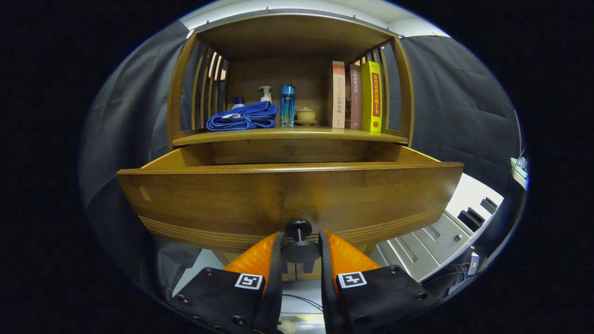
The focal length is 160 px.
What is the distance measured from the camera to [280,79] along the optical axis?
53.3 centimetres

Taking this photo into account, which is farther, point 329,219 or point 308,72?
point 308,72

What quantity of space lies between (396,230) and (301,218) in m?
0.151

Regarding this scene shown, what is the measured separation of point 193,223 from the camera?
13.8cm

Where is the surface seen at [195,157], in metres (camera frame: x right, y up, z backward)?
(-0.255, 0.030, -0.333)

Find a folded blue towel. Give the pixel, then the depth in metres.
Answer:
[243,117], 0.350 metres

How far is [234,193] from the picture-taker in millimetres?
128

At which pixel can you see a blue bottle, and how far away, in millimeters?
[287, 104], 526 millimeters

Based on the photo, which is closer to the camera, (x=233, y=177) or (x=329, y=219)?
(x=233, y=177)

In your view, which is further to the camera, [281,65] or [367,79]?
[281,65]

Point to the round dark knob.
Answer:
(299, 238)

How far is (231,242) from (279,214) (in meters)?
0.080

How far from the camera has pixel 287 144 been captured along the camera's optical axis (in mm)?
438

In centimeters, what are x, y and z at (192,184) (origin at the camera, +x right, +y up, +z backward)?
(-9.9, -1.7, -12.1)

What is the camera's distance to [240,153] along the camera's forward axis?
432 millimetres

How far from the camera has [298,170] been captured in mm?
126

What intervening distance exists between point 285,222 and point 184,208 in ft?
0.368

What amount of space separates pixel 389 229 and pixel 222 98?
66.6cm

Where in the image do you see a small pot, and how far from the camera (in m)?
[306, 115], 0.526 m

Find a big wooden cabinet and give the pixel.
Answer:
(290, 82)

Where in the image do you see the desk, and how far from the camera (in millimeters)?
(295, 134), 272 millimeters

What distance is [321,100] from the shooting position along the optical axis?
0.578 meters

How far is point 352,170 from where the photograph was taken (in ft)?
0.429
